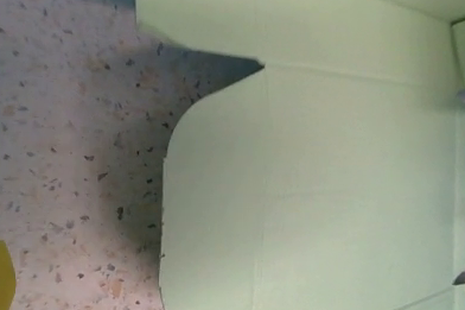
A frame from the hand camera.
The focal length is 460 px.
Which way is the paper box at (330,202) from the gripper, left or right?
right
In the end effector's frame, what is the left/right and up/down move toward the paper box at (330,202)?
right 36 mm; down 48 mm
